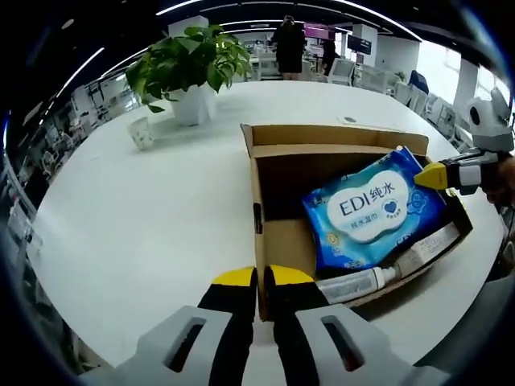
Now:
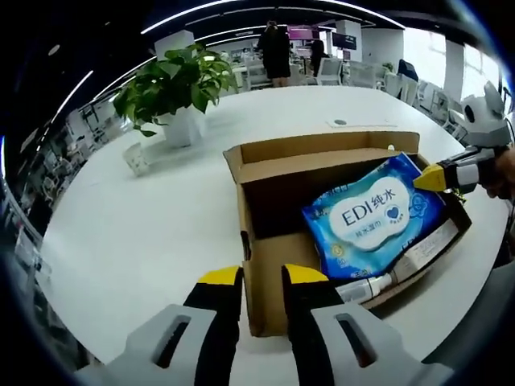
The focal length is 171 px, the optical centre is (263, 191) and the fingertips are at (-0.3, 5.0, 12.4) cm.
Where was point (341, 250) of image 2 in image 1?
[337, 239]
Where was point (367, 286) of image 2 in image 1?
[372, 277]
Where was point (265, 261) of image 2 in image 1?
[267, 244]
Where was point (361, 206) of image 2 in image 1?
[359, 197]
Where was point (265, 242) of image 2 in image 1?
[270, 224]
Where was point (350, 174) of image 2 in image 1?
[353, 165]
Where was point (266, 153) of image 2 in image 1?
[277, 138]
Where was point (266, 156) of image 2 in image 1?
[277, 140]
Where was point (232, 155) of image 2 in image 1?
[247, 131]
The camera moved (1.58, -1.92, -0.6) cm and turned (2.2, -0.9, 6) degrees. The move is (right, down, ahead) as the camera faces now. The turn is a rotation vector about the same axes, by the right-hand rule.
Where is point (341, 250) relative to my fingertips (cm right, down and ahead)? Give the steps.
Match in image 1: (337, 239)
Lens distortion: too large to triangulate
Depth ≈ 15.9 cm
Right of the camera ≈ 8.3 cm
Down from the camera ≈ 6.2 cm
Offset = (right, down, depth) − fingertips = (8.3, 6.2, 15.9) − (-0.3, 5.0, 12.4) = (8.6, 1.2, 3.5) cm
Between the fingers? no
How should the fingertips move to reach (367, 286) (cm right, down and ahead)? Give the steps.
Match in image 1: (372, 277)
Lens distortion: too large to triangulate
Depth ≈ 13.8 cm
Right of the camera ≈ 11.3 cm
Down from the camera ≈ 10.4 cm
Offset = (right, down, depth) − fingertips = (11.3, 10.4, 13.8) − (-0.3, 5.0, 12.4) = (11.6, 5.4, 1.4) cm
Between the fingers? no
